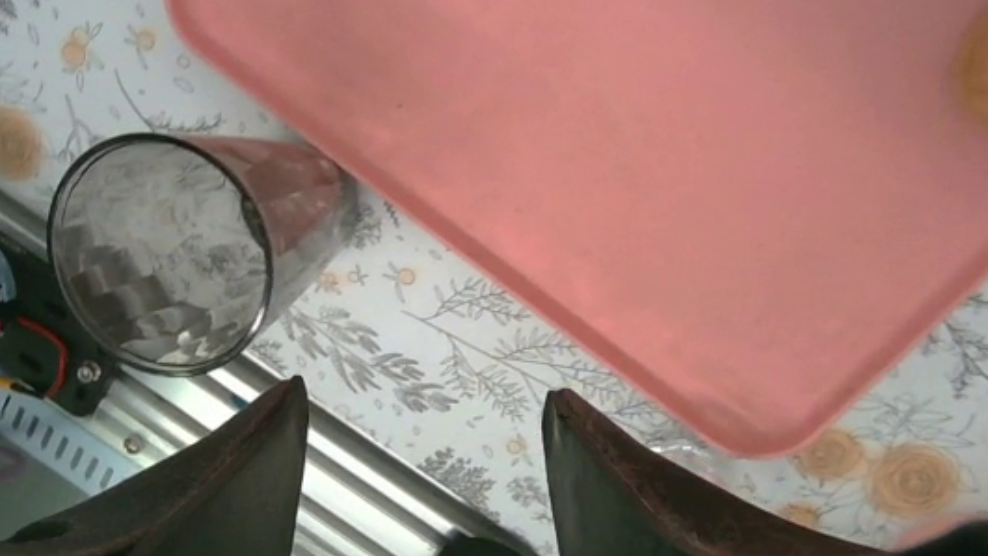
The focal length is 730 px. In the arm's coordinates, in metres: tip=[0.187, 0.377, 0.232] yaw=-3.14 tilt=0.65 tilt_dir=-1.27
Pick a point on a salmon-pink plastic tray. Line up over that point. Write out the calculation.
Salmon-pink plastic tray: pixel (655, 86)
Spot straight below the gripper: (527, 238)
Offset right in the picture ≈ 0.054 m
Offset up in the picture ≈ 0.070 m
Picture right, in the arm's axes = (cos(yaw), sin(yaw)) = (cos(-3.14), sin(-3.14)) = (-1.000, -0.002)
Picture up, in the arm's axes = (-sin(yaw), cos(yaw)) = (0.002, -1.000)
Move = offset right * picture right + offset up * picture up = 0.054 * (-1.000, -0.002) + 0.070 * (0.002, -1.000) = (-0.054, -0.070) m
Target = tip + move = (0.187, 0.377) + (-0.054, -0.070) = (0.133, 0.307) m
Length of the move = sqrt((-0.054)^2 + (-0.070)^2) = 0.088 m
Lined up before moving (within 0.02 m)? 0.088 >= 0.02, so no
